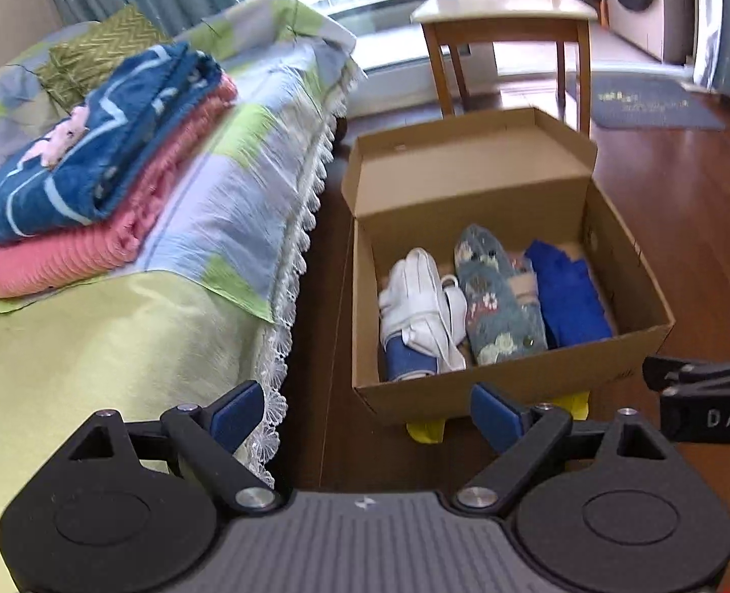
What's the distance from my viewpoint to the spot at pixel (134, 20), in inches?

Roughly 28 inches from the viewpoint.

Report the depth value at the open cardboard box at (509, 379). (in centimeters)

Roughly 36 centimeters.

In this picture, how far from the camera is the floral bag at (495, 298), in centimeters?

Maybe 45 centimeters.

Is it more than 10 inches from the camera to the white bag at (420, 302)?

yes

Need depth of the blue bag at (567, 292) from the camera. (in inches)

It's about 18 inches away.

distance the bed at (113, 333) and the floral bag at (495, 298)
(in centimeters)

It's about 47 centimeters.

